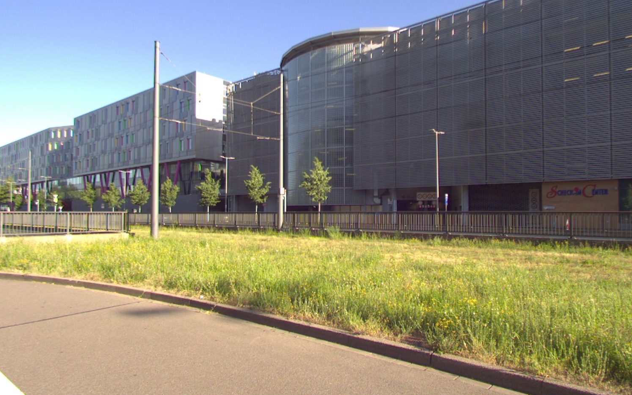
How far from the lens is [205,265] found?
33.2 feet

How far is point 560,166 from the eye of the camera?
39729 mm

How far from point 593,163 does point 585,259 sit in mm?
30531

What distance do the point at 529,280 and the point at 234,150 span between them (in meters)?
66.3

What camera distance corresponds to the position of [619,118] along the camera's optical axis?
36867 mm

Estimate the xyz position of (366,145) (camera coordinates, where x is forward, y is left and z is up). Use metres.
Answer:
(54.01, -6.45, 6.48)

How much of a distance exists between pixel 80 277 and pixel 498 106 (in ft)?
142

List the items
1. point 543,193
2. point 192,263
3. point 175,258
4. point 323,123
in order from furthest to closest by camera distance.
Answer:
point 323,123 > point 543,193 > point 175,258 > point 192,263

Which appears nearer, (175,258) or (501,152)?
(175,258)

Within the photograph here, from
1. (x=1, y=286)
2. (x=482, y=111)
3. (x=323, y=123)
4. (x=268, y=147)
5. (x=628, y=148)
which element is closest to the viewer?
(x=1, y=286)

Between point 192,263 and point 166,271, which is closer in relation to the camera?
point 166,271

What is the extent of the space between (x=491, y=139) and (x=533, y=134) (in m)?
3.90

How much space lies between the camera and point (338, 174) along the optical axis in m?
56.7

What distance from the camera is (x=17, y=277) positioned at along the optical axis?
30.1ft

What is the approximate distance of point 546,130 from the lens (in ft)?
133

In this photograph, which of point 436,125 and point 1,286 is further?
point 436,125

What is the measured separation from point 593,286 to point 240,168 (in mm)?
65233

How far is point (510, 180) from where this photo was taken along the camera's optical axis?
42.6 meters

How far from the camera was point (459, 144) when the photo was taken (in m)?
46.0

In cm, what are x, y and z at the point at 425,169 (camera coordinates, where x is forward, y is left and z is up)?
(4856, -1258, 313)

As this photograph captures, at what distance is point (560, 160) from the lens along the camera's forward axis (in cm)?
3983

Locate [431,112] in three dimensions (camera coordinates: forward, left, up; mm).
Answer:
(48238, -13063, 9324)

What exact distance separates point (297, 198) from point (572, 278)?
53.0 meters
